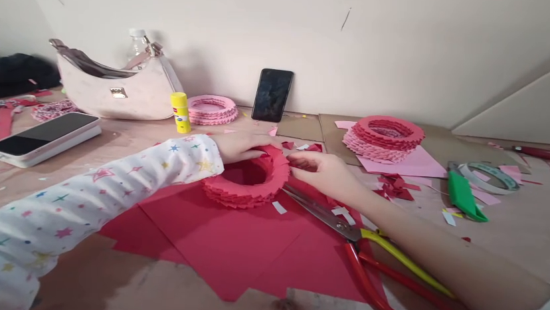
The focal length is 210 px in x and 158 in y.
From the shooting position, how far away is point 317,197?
347mm

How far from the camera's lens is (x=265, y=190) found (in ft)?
0.869

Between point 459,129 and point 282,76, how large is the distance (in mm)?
498

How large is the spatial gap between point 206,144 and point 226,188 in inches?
3.10

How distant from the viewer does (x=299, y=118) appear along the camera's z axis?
1.856 feet

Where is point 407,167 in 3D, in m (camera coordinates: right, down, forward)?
(0.250, 0.030, 0.451)

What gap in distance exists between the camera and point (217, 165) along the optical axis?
25.5cm

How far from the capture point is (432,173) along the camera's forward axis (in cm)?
45.8

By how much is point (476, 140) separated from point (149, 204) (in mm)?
771

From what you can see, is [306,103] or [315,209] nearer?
[315,209]

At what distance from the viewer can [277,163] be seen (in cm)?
30.5

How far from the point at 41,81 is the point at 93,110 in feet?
1.274

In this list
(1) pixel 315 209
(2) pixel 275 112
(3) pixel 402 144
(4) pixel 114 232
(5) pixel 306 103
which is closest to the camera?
(4) pixel 114 232

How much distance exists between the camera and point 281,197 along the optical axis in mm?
326

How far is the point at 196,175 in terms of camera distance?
25.3 cm

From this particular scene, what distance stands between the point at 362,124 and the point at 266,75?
254 millimetres

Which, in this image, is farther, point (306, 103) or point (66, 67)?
point (306, 103)

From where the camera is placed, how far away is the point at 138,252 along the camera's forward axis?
8.94 inches

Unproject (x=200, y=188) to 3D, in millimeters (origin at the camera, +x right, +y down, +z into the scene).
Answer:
(-113, 67, 305)

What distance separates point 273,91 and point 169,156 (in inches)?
14.07

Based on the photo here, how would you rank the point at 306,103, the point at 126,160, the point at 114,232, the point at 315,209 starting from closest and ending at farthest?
the point at 126,160, the point at 114,232, the point at 315,209, the point at 306,103

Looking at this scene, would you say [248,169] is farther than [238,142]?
Yes

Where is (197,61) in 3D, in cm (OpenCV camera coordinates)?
(-19.4, -31.1, 47.8)
